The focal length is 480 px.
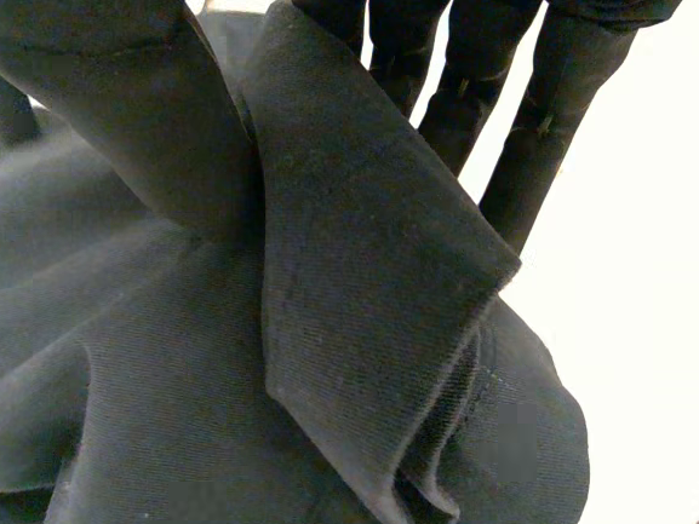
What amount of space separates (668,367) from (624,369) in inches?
1.83

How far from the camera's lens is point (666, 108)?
1.777ft

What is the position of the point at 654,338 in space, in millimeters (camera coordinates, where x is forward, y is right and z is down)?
(583, 371, 93)

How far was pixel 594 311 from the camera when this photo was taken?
615 mm

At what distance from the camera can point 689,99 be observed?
1.736 ft

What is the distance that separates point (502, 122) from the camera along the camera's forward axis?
2.108ft

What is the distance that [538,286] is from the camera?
0.649 metres

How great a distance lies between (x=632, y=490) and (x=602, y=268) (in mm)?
282

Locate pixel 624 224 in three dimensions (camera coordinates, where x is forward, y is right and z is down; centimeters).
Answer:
(58.2, 33.3, -4.5)

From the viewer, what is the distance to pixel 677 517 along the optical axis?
406mm

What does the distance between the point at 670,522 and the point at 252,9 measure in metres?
0.908

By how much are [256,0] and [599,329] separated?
0.766m

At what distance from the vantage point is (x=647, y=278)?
0.577m

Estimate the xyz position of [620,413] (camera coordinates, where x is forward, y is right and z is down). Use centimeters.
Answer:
(52.5, 29.7, 16.6)

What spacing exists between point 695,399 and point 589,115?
0.363 meters

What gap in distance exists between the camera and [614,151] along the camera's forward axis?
1.888 feet

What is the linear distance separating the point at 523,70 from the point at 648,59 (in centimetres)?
13.6

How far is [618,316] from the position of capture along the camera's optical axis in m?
0.601
